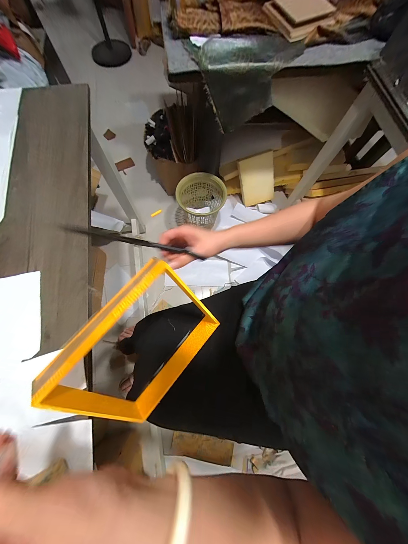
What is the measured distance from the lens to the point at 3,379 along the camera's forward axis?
1.035 feet

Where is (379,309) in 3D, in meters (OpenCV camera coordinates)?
(0.152, 0.033, 0.164)

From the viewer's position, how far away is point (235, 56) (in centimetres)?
59.8

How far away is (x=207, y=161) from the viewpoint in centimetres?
121.1

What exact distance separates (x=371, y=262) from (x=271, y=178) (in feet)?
4.100

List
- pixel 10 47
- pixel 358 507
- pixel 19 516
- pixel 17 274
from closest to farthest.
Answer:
pixel 19 516
pixel 358 507
pixel 17 274
pixel 10 47

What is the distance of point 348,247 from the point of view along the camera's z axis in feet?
0.704

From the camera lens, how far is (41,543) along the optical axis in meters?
0.115

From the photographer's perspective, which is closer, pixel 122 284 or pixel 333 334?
pixel 333 334

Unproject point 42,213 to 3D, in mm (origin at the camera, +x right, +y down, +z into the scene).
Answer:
(-352, -127, 412)

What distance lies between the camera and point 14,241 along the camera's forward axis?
392 mm

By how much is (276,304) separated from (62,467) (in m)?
0.393

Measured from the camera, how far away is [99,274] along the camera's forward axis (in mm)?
1067

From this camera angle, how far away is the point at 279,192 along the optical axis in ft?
4.505

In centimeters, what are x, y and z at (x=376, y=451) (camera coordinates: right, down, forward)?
(13.1, 13.7, 14.4)

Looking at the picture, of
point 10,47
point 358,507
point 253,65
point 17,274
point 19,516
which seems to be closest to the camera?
point 19,516

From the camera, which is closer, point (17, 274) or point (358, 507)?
point (358, 507)

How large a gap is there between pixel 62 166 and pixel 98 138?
154.0 centimetres

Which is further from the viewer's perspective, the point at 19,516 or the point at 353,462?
the point at 353,462

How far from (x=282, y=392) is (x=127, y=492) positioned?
0.599ft

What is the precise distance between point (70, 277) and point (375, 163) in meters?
1.636

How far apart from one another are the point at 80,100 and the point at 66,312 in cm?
53.7

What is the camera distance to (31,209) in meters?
0.415
